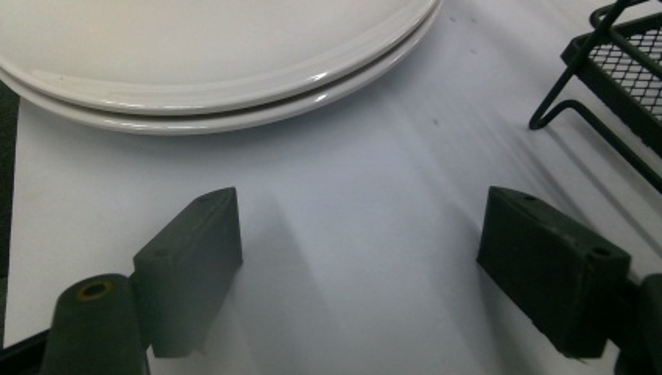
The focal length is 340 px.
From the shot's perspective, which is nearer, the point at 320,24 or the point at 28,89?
the point at 28,89

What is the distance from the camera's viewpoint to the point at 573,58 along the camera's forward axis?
0.100m

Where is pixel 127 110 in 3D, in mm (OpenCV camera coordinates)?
(-61, -23, 102)

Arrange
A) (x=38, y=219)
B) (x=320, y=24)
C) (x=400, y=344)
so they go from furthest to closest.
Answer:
1. (x=320, y=24)
2. (x=38, y=219)
3. (x=400, y=344)

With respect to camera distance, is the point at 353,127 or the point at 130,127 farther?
the point at 353,127

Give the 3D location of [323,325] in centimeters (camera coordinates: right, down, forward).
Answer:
(-0.2, 3.9, 9.6)

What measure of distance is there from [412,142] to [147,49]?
120mm

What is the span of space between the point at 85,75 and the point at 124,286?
11.3cm

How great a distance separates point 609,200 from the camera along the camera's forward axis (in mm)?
112

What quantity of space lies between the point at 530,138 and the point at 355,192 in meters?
0.069

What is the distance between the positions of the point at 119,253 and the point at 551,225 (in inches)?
4.70

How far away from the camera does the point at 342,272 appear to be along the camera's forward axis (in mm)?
103

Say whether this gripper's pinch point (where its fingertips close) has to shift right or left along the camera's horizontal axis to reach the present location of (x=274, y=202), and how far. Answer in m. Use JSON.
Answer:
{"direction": "left", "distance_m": 0.028}

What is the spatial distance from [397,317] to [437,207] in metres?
0.039

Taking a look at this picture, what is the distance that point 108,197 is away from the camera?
0.117m

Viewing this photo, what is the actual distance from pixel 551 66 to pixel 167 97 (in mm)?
150

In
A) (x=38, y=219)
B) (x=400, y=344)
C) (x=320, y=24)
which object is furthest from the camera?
(x=320, y=24)

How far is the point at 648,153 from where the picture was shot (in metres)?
0.117

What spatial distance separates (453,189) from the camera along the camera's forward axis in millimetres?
116

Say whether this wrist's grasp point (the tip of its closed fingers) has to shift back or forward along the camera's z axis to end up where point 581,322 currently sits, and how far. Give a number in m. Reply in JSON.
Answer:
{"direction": "back", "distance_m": 0.051}

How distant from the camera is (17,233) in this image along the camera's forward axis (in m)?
0.111

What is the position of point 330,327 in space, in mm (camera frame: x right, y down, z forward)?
(0, 40, 96)

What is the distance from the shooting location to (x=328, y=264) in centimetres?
10.4

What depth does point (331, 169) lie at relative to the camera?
121 mm

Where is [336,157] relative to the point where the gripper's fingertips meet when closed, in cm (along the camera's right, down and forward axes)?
(-0.7, -1.7, 1.1)

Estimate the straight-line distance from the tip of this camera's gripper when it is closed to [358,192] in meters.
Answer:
0.006

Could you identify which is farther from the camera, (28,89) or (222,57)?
(222,57)
